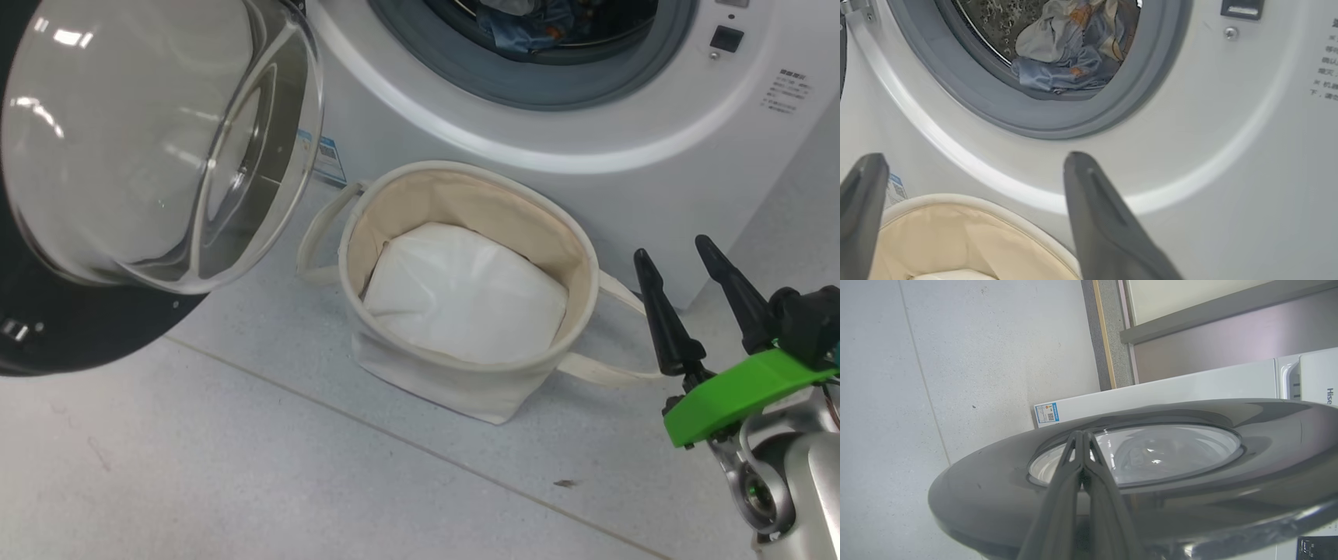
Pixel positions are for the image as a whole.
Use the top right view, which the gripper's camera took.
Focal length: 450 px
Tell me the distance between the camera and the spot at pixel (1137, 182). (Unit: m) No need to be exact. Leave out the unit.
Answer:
0.41
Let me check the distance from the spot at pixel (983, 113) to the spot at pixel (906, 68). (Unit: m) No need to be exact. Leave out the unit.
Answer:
0.12
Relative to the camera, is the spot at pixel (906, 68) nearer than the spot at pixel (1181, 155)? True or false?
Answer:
False
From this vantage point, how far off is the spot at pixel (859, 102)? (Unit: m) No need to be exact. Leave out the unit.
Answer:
0.58
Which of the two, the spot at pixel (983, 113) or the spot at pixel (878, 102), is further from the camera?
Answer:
spot at pixel (878, 102)
